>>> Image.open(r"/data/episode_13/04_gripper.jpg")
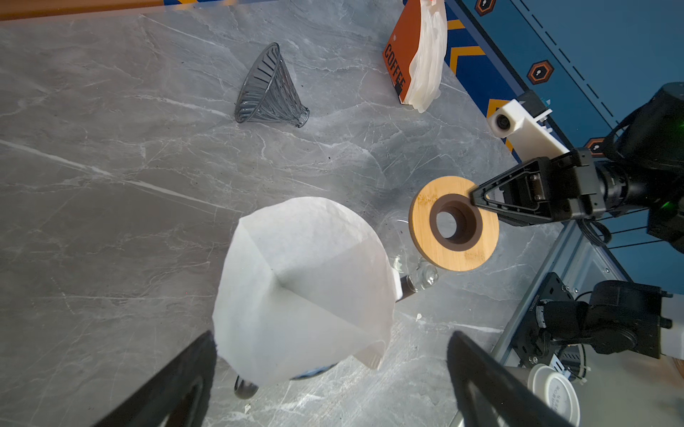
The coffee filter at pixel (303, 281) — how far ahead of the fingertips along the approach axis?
Something like 9.6 centimetres.

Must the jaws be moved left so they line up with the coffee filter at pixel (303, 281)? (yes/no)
Yes

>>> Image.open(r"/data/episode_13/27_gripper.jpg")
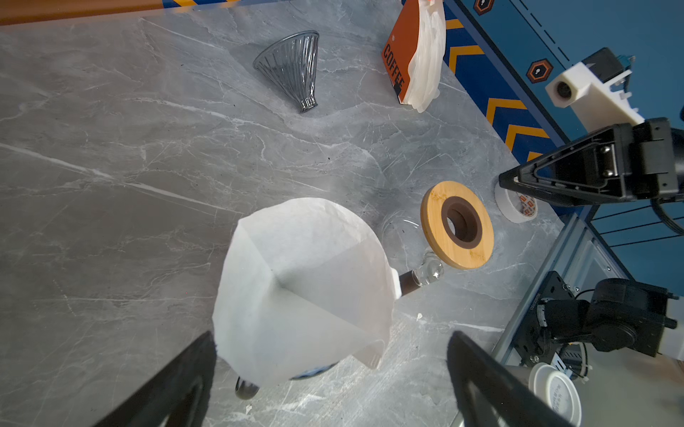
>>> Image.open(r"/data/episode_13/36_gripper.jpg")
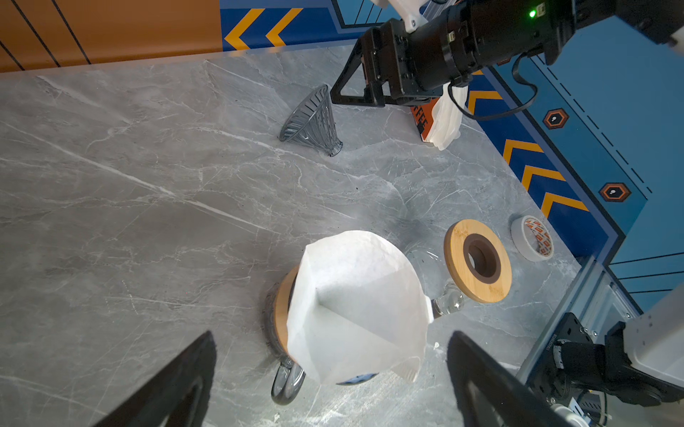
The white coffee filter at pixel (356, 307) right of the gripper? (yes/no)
Yes

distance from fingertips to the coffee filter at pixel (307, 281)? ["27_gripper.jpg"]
approx 11.1 centimetres

